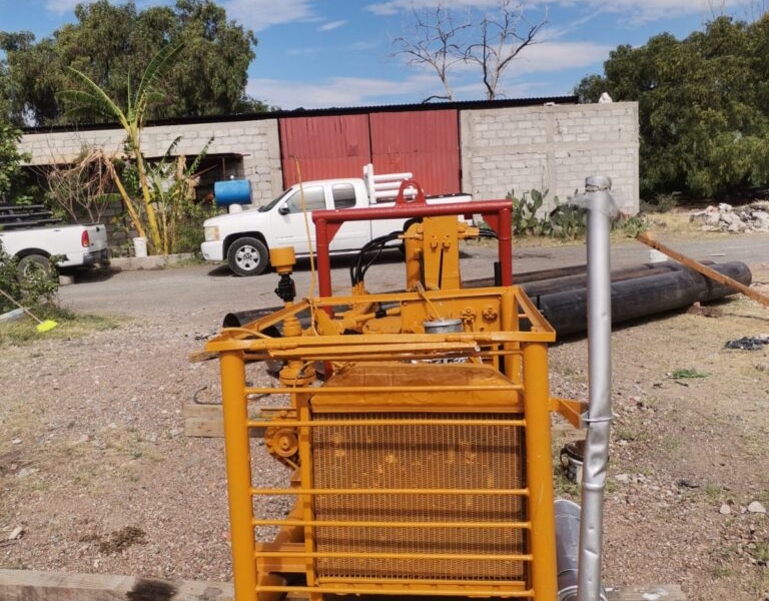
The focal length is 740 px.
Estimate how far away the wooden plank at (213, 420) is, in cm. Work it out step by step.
Endpoints: (184, 428), (263, 428)
Physical size: about 35.2 cm
Size in pixels = 263 - 184 = 79 px
Depth = focal length * physical size / size in pixels = 740 * 35.2 / 79 = 329.7 cm
